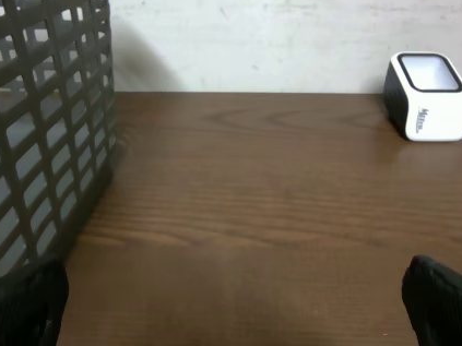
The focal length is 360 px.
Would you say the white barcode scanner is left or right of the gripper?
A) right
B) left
A

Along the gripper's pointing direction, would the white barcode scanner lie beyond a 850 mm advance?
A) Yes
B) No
B

